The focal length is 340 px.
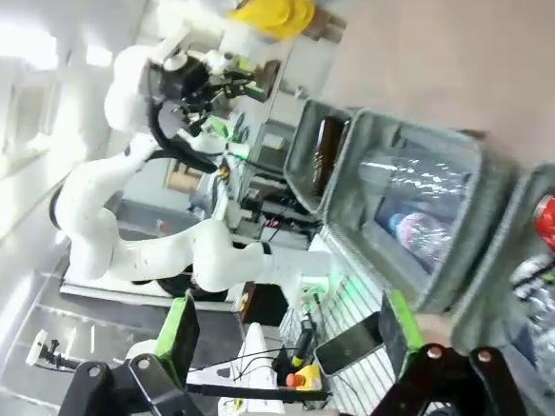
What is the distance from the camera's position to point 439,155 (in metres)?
0.479

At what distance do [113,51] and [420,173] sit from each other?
4577mm

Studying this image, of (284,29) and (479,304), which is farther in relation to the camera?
(284,29)

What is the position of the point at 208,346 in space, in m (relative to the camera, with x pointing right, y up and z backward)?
(-0.635, -1.273, -2.968)

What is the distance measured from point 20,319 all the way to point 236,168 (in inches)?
102.10

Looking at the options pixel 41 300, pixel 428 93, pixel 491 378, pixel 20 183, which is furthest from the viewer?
pixel 41 300

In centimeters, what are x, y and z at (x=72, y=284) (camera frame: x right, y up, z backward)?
(-208.5, -76.9, -302.4)

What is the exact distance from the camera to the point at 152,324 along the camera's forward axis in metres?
3.020

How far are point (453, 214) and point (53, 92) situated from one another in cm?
331.9

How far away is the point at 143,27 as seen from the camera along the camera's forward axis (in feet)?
15.231

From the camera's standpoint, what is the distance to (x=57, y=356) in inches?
19.65

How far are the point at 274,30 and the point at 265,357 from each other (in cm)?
210.8

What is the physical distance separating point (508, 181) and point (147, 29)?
18.582 feet

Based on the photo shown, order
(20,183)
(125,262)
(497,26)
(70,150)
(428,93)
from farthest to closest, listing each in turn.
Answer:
(70,150) → (20,183) → (125,262) → (428,93) → (497,26)

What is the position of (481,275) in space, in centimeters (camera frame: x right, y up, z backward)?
(19.5, -6.4, -28.6)

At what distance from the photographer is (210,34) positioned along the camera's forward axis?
511.3 cm

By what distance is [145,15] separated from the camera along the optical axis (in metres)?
4.599

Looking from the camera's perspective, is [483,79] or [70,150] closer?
[483,79]

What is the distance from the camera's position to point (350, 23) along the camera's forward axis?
0.897 m

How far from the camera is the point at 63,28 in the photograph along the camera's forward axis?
2.305 metres

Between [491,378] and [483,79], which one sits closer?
[491,378]

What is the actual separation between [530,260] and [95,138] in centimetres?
492.1

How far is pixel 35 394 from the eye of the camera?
6.797 feet
